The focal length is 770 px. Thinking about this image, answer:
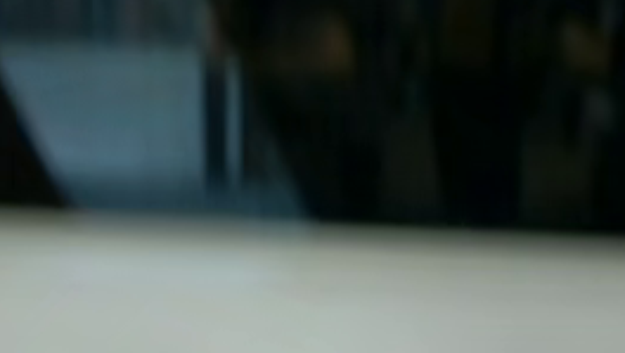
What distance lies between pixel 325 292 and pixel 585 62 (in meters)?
0.29

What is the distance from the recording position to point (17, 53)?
0.63m

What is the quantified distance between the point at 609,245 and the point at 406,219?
0.17 m

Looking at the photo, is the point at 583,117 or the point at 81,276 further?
the point at 81,276

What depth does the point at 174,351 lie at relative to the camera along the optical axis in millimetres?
724

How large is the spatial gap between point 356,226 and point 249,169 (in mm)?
103

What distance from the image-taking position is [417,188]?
25.35 inches

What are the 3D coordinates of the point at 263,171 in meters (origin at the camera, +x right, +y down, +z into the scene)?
(-0.041, -0.005, 0.651)

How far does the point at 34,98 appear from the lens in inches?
25.38

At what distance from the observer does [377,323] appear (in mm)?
695

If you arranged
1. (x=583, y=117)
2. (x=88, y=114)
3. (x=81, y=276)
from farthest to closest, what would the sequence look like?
1. (x=81, y=276)
2. (x=88, y=114)
3. (x=583, y=117)

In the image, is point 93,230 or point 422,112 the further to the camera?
point 93,230

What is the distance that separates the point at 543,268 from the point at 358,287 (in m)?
0.16

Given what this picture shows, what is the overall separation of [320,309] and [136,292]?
0.17 meters

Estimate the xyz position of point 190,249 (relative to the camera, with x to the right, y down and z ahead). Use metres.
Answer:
(-0.105, 0.062, 0.677)

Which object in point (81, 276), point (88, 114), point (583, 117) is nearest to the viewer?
point (583, 117)

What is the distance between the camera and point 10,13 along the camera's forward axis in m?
0.61

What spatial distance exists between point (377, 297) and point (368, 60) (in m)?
0.21

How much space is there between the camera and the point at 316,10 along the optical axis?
1.929ft

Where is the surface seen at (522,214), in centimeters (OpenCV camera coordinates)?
(17.5, 3.1, 64.6)

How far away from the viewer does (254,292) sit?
690 millimetres

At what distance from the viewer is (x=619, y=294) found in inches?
26.15
